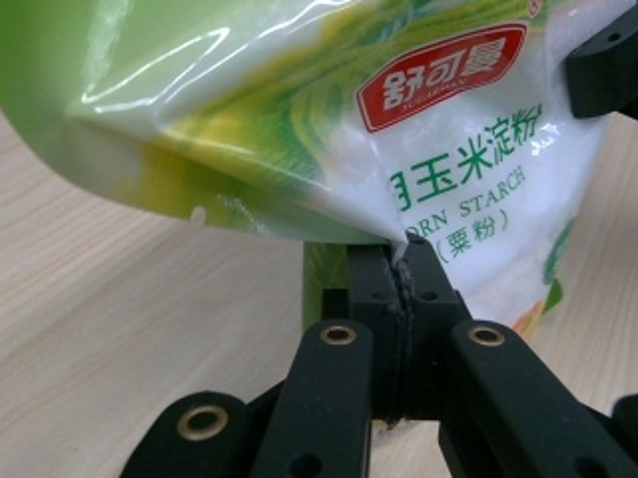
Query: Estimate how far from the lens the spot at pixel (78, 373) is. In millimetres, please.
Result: ~178 mm.
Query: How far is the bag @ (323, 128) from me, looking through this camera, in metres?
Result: ~0.083 m.
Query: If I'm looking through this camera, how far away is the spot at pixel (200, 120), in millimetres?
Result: ~71 mm.
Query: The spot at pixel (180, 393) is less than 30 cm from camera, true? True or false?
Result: True.
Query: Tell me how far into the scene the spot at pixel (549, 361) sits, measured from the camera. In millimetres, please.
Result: ~192 mm.
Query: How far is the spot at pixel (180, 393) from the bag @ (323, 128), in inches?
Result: ~5.3 in.
